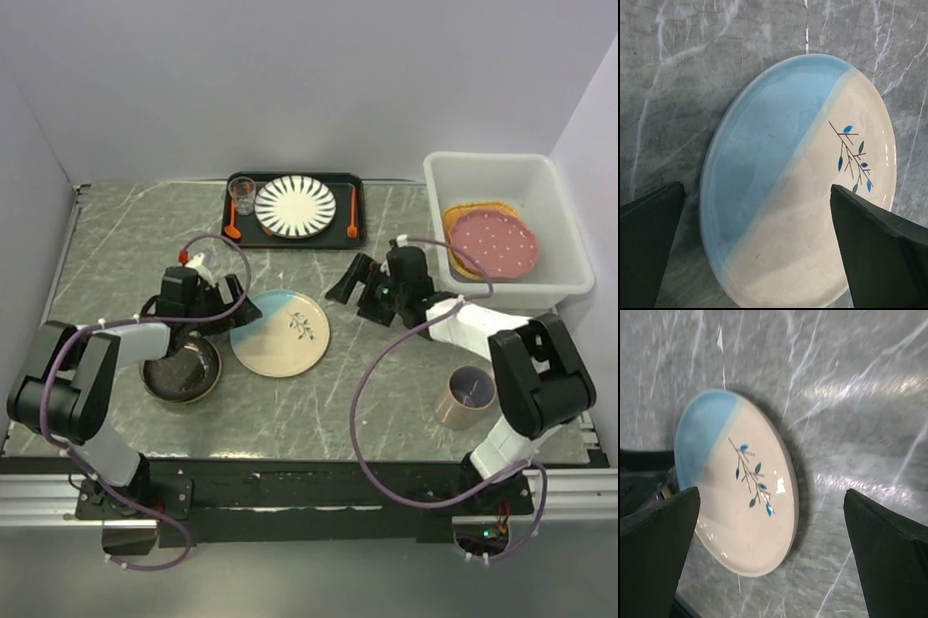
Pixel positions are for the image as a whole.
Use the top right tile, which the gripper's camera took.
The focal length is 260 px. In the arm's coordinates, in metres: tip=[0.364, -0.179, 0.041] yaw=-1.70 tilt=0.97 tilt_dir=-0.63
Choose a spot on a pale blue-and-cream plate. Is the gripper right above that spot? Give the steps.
Pale blue-and-cream plate: at (799, 176)
Going straight down, the gripper lands at: (738, 183)
Error right in the picture ~ 0.052 m
Error up in the picture ~ 0.001 m
Picture right, in the arm's axes = (cos(yaw), sin(yaw)) = (cos(-1.70), sin(-1.70)) = (-0.129, -0.992)
Picture up, in the arm's axes = (-sin(yaw), cos(yaw)) = (0.992, -0.129)
Move = error right * picture right + error up * picture up = 0.052 * (-0.129, -0.992) + 0.001 * (0.992, -0.129) = (-0.006, -0.052) m
Target = tip + move = (0.364, -0.179) + (-0.006, -0.052) = (0.358, -0.231) m
Length of the move = sqrt((-0.006)**2 + (-0.052)**2) = 0.052 m
Lined up (within 0.02 m)? 0.052 >= 0.02, so no
